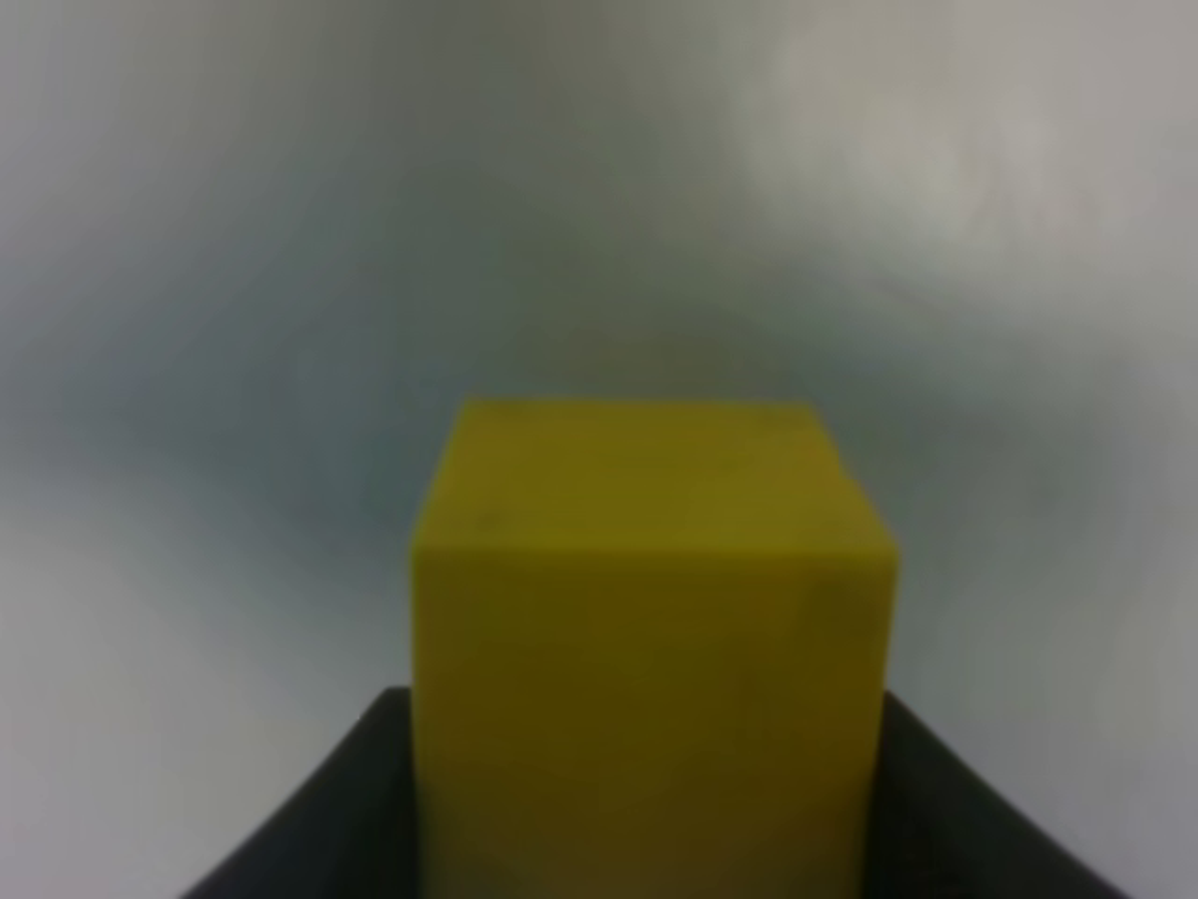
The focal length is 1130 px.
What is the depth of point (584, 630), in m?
0.10
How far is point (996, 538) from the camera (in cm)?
15.6
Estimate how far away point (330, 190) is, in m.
0.15
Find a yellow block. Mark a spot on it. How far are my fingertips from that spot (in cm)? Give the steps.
Where the fingertips would meet: at (640, 733), depth ≈ 12.4 cm
Yellow block: at (652, 637), depth ≈ 9.6 cm
Forward = object depth - fingertip depth = 9.6 - 12.4 = -2.8 cm
Right of the fingertips ≈ 0.0 cm
Down from the fingertips ≈ -1.5 cm
Straight-line distance = sqrt(forward^2 + right^2 + down^2) = sqrt((-2.8)^2 + 0.0^2 + (-1.5)^2) = 3.2 cm
